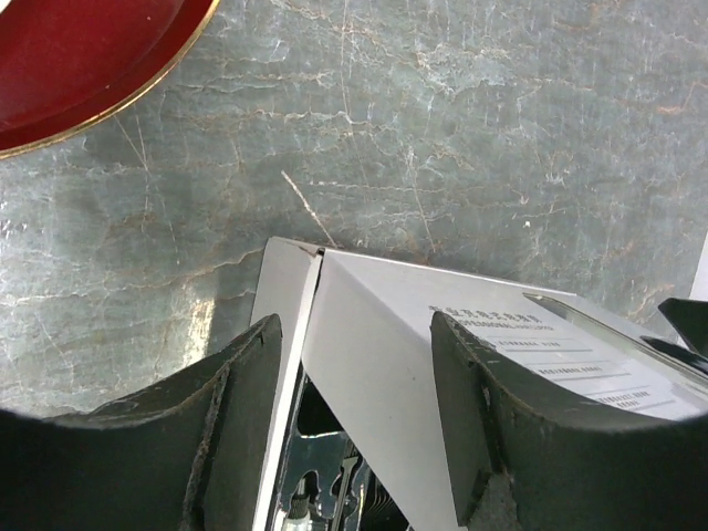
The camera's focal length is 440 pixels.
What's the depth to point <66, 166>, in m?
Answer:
Depth: 0.198 m.
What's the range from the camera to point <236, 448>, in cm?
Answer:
The camera is 9.2 cm from point <236, 448>.
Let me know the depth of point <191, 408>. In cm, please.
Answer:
About 7.1 cm.
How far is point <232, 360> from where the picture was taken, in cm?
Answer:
Point <232, 360> sits about 9.8 cm away.
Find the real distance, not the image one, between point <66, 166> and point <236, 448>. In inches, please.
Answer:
6.8 in
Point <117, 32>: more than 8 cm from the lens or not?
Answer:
Yep
